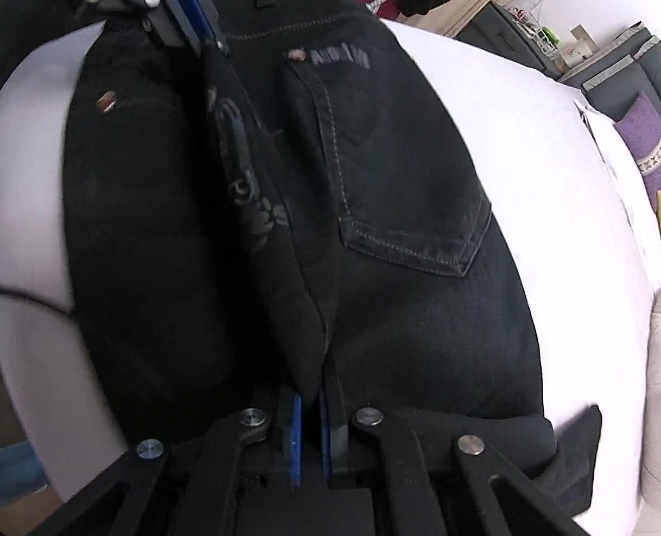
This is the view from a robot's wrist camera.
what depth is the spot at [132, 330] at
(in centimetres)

Around 15.5 cm.

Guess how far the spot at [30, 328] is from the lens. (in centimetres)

Around 13.0 cm.

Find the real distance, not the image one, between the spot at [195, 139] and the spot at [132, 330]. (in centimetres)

Around 12.3 cm.

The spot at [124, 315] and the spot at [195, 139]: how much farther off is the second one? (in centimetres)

Around 3.1 cm.

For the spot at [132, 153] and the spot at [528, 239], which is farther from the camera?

The spot at [528, 239].

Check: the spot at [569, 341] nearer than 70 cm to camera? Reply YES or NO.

YES.

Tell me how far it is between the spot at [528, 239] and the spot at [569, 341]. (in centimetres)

Around 16.8 cm.

